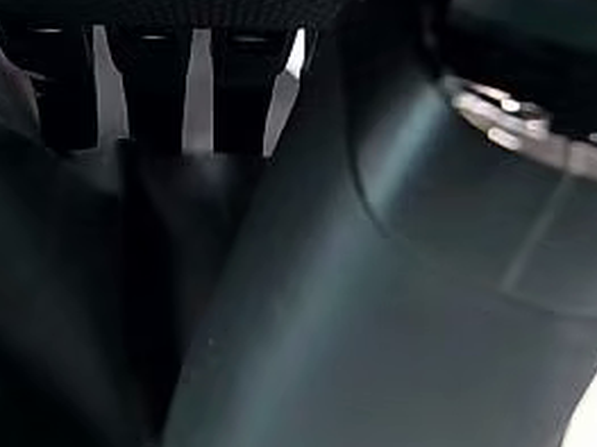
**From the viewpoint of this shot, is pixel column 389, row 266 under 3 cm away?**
Nope

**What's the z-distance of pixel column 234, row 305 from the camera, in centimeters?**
Looks like 7.6 cm.

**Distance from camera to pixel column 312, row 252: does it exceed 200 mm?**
Nope

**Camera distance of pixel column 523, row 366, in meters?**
That's 0.067 m.

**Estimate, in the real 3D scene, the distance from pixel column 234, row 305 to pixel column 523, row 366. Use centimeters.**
It comes to 2.9 cm.

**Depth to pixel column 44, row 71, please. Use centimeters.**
11.9 cm, roughly.

